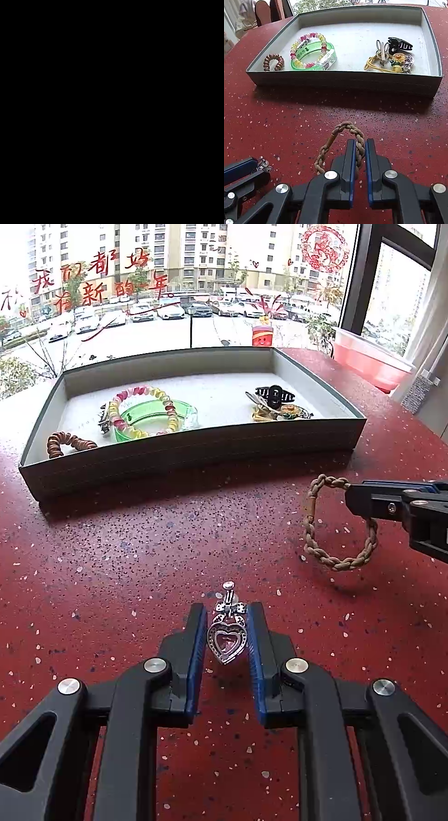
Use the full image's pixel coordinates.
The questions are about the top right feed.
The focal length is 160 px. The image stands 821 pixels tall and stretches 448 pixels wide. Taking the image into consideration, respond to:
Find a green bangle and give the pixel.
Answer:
(331, 50)

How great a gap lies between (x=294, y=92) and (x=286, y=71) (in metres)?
0.04

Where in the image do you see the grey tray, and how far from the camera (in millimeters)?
[342, 80], 185 millimeters

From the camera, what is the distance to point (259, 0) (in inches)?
28.28

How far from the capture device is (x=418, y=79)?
0.15 meters

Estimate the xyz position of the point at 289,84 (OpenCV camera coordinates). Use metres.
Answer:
(-0.069, -0.040, 0.225)

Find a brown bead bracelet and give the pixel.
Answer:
(273, 62)

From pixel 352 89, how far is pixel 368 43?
0.351 feet

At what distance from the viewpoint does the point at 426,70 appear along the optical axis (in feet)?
0.62

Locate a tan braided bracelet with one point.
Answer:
[337, 132]

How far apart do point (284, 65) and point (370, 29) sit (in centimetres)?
17.7

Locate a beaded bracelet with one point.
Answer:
[309, 48]

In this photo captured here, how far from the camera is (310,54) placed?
10.40 inches

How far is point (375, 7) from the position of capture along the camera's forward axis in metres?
0.27

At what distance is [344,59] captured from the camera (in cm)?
23.6

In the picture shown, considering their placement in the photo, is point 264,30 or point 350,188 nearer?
point 350,188

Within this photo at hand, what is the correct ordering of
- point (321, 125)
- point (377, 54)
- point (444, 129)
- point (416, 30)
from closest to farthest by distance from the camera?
point (444, 129) → point (321, 125) → point (377, 54) → point (416, 30)

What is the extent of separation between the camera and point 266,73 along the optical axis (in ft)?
0.71

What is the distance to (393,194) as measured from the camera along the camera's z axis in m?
0.07

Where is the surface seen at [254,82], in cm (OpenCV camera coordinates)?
(-14.7, -4.9, 25.4)

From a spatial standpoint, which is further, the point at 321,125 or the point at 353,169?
the point at 321,125

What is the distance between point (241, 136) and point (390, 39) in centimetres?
27.2

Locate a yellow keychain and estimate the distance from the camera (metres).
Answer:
(389, 62), 0.208 metres
